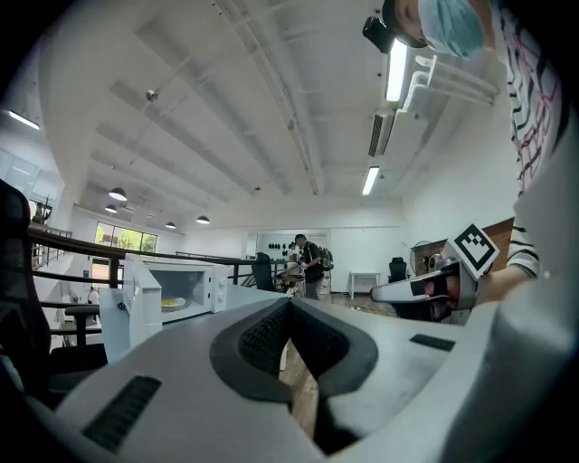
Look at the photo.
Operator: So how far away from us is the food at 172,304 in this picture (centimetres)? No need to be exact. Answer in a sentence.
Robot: Along the camera's viewing axis, the food at 172,304 is 46 centimetres out.
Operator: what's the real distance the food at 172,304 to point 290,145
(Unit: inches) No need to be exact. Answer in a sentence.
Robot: The 3D distance between the food at 172,304 and point 290,145 comes to 141 inches.
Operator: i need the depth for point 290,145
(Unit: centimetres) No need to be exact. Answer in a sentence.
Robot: The camera sees point 290,145 at a depth of 300 centimetres.
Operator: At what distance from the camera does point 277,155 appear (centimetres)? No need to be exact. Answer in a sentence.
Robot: Relative to the camera, point 277,155 sits at a depth of 341 centimetres.
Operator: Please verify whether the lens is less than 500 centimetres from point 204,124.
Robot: yep
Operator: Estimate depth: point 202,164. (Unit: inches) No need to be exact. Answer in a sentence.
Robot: In camera coordinates, point 202,164 has a depth of 138 inches.
